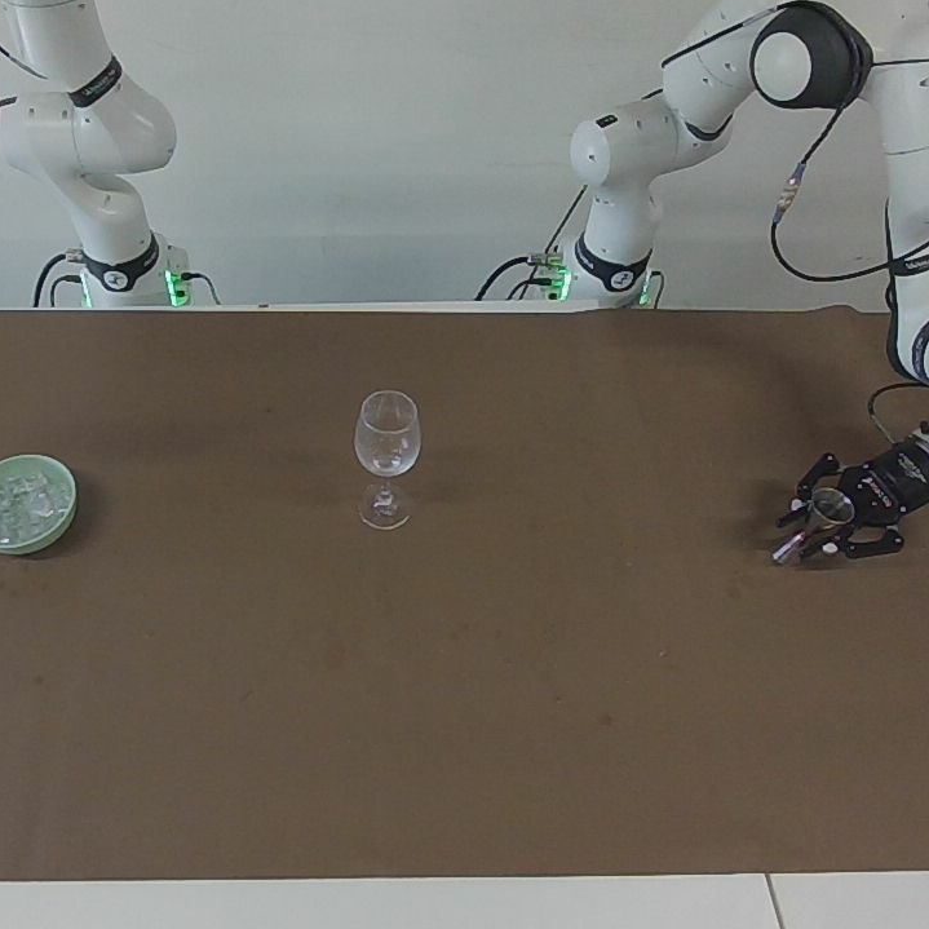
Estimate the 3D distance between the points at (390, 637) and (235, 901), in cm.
31.4
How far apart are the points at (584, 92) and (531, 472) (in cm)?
97.3
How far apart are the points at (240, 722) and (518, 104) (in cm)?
135.1
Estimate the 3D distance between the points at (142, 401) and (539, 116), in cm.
107.1
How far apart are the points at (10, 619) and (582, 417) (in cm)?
79.3
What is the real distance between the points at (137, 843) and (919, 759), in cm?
83.6
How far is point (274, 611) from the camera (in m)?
0.946
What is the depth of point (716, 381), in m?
1.171
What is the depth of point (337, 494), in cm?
104.8
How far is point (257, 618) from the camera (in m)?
0.943
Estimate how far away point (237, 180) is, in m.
1.762
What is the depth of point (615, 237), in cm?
125.0
